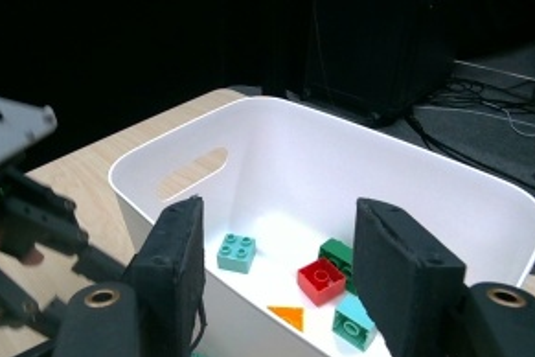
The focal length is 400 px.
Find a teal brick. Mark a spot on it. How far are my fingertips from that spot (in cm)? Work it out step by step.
Where the fingertips would meet: at (277, 225), depth ≈ 11.2 cm
Teal brick: at (236, 253), depth ≈ 38.7 cm
Forward = object depth - fingertip depth = 38.7 - 11.2 = 27.5 cm
Right of the fingertips ≈ -1.8 cm
Down from the fingertips ≈ 4.3 cm
Total distance = √(forward² + right² + down²) = √(27.5² + (-1.8)² + 4.3²) = 27.9 cm
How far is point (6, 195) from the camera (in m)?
0.225
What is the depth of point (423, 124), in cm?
185.5
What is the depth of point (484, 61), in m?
2.203
